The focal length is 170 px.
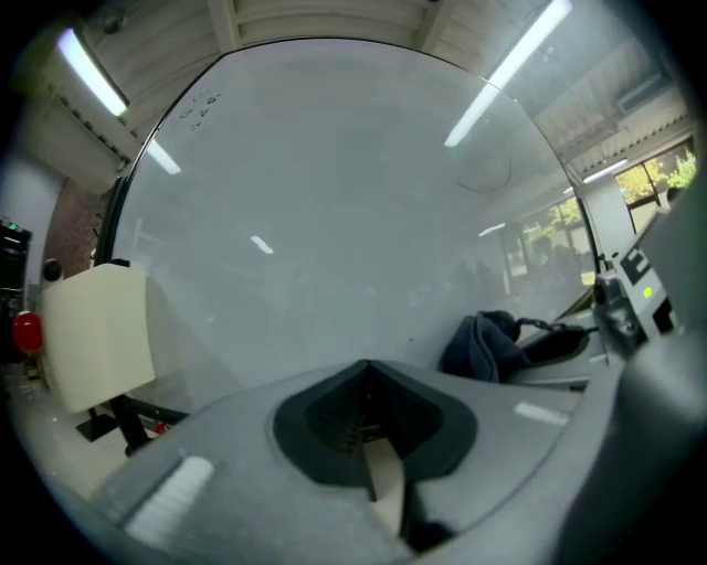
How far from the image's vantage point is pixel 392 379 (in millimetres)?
80
